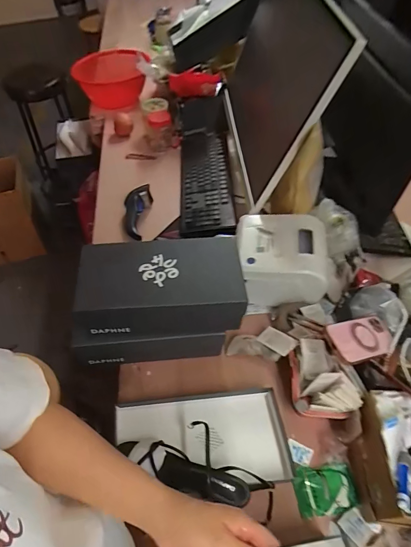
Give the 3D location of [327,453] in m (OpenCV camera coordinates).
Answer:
(0.210, 0.319, 0.568)

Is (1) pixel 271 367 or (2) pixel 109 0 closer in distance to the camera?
(1) pixel 271 367

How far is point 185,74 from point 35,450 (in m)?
1.127

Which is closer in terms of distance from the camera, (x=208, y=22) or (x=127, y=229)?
(x=127, y=229)

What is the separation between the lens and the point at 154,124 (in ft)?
3.647

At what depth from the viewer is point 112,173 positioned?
1096 mm

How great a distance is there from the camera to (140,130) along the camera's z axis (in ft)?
4.232

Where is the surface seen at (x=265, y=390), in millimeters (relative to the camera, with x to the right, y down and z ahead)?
(111, 226, 622)

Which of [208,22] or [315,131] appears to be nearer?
[315,131]

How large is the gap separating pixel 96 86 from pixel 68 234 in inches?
24.72

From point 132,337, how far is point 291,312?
0.350 m

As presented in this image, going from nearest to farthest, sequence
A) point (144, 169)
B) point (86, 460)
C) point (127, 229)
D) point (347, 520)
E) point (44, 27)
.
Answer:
point (86, 460) → point (347, 520) → point (127, 229) → point (144, 169) → point (44, 27)

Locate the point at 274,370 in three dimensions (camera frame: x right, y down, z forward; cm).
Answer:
(13.7, 20.4, 67.9)

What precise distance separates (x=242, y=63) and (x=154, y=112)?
1.030 ft

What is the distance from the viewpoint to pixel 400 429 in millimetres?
534

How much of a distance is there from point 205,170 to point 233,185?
12.7 cm

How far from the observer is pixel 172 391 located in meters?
0.652

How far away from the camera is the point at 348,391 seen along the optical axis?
564 millimetres

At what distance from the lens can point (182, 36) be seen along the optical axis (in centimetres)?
126.7

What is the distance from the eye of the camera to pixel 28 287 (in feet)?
5.232

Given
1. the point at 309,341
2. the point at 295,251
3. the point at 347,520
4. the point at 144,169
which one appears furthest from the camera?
the point at 144,169

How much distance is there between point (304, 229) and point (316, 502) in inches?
20.58

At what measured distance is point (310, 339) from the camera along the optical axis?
654 millimetres
